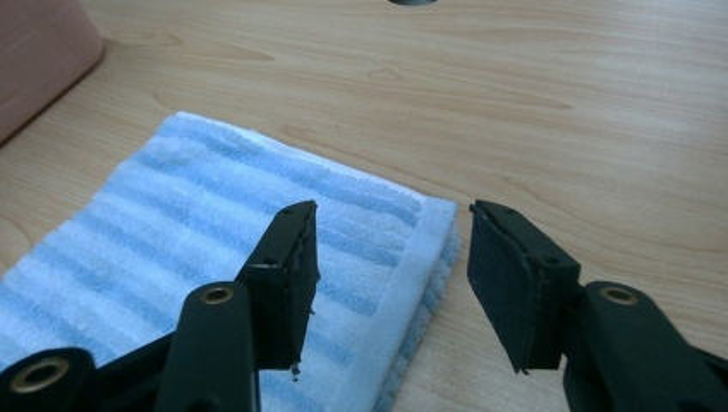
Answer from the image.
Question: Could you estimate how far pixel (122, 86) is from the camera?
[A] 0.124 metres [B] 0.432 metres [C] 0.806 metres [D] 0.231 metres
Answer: D

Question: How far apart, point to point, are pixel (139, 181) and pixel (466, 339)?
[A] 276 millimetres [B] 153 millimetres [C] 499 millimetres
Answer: B

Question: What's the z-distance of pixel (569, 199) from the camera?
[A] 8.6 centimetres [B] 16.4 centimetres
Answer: B

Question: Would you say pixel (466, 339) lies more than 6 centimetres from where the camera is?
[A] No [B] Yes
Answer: B

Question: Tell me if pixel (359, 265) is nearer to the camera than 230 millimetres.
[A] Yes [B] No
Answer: A

